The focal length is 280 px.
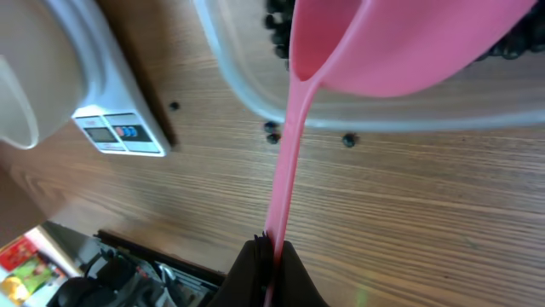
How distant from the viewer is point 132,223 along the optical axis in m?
0.552

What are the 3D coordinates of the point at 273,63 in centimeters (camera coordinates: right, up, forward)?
(0.3, 6.8, 20.9)

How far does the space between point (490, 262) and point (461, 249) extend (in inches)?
0.83

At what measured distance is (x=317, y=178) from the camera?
0.251m

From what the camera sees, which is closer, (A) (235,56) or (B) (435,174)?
(A) (235,56)

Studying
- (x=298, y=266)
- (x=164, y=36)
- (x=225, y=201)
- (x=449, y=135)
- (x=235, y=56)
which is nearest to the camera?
(x=298, y=266)

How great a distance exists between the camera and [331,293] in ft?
1.130

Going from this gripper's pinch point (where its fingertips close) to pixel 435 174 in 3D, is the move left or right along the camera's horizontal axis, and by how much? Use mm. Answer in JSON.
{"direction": "right", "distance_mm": 118}

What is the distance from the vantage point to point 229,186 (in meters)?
0.322

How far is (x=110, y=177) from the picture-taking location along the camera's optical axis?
0.478 m

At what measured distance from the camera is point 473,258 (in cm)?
21.9

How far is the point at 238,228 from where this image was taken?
36.4 cm

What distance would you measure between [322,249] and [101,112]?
0.982ft

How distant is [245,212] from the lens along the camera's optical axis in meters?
0.337

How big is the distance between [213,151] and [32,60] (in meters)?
0.165

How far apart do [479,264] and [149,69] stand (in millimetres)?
343

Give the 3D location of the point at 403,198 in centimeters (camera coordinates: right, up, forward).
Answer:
(10.7, -3.6, 21.9)

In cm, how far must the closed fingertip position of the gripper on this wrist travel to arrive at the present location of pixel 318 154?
15.1

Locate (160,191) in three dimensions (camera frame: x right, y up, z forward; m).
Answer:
(-0.164, -0.057, 0.413)

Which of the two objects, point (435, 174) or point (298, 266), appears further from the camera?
point (435, 174)

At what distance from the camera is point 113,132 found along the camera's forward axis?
342 mm

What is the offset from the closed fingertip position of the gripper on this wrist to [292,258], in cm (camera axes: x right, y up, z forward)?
(0.6, 0.6, -1.9)

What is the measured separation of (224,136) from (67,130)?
1.118 feet

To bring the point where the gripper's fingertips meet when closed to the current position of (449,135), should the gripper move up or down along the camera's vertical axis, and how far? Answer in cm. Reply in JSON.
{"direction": "up", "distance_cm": 4.6}

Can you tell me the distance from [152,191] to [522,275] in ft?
1.417

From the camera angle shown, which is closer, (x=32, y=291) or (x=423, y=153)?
(x=423, y=153)

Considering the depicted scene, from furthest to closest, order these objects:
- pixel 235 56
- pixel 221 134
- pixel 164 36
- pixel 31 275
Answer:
pixel 31 275 → pixel 221 134 → pixel 164 36 → pixel 235 56
